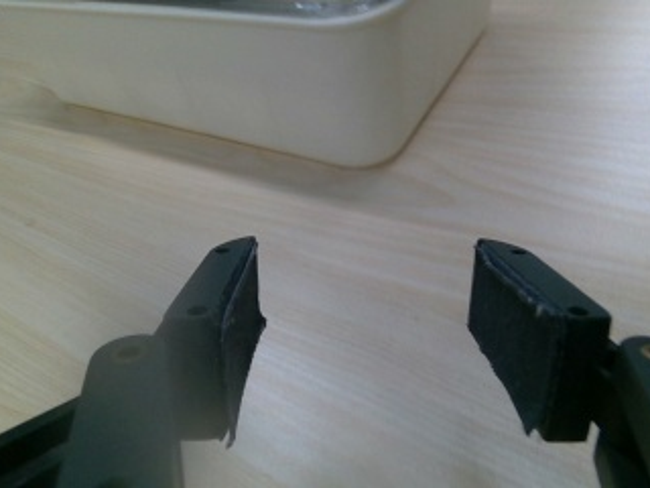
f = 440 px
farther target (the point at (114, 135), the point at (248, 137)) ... point at (114, 135)
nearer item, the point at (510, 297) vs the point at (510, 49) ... point at (510, 297)
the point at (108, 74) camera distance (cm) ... 26.1
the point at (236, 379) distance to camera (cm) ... 8.1
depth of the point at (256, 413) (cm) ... 14.7
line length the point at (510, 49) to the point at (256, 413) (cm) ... 26.0
